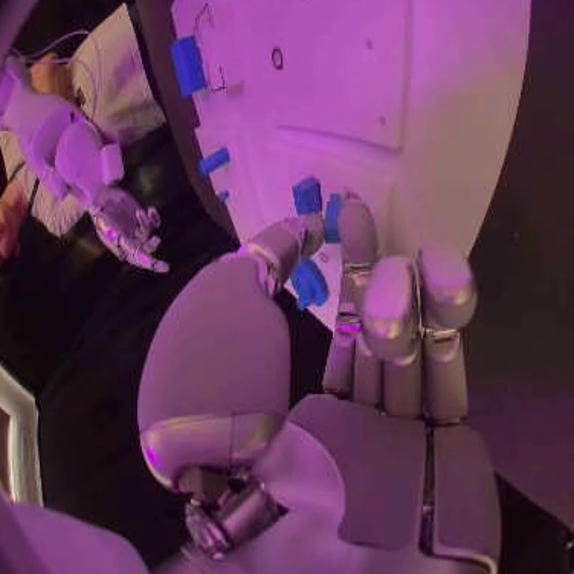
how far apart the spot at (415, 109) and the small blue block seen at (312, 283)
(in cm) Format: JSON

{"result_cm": 17.8}

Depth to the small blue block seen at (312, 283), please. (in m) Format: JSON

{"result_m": 0.233}

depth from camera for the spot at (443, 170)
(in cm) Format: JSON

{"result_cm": 7.6}

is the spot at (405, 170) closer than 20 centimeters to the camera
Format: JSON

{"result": true}

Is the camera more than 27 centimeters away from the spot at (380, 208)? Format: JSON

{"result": false}

